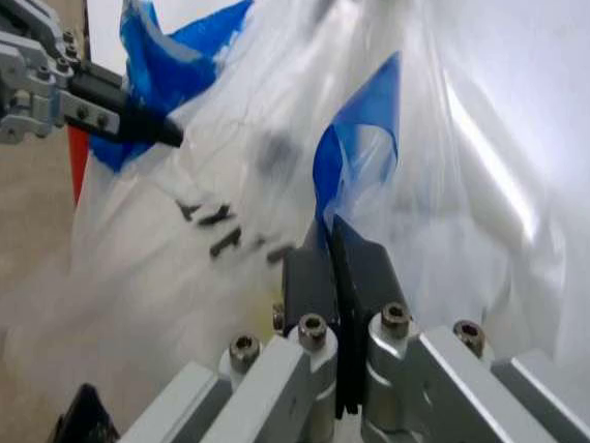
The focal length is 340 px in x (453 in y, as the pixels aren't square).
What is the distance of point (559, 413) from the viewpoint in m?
0.063

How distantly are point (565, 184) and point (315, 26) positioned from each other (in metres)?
0.215

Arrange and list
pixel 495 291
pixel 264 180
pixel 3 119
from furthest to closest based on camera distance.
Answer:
pixel 264 180 > pixel 495 291 > pixel 3 119

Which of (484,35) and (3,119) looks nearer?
(3,119)

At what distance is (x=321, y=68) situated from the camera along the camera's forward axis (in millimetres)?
293

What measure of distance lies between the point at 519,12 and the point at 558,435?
214 millimetres

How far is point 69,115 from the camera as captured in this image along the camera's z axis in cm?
17.9

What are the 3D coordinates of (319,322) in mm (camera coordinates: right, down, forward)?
(6, 19, 86)

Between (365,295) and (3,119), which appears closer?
(365,295)

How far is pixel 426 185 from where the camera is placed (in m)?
0.242

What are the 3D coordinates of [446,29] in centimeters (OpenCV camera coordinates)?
(10.7, -10.1, 24.1)

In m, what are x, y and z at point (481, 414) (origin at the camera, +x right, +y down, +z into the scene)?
(0.034, 0.026, 0.060)

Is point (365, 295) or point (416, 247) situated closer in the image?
point (365, 295)

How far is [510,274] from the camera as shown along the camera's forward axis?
0.658 feet

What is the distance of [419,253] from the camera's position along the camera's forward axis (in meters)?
0.248

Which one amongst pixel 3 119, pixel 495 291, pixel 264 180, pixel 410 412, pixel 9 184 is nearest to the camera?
pixel 410 412

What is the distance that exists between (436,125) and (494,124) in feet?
0.116

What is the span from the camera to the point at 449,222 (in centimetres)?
23.0

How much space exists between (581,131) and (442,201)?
7.9 centimetres

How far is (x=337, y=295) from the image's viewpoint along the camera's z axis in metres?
0.108

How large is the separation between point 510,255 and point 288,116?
0.197 meters

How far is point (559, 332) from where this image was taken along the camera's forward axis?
213 mm
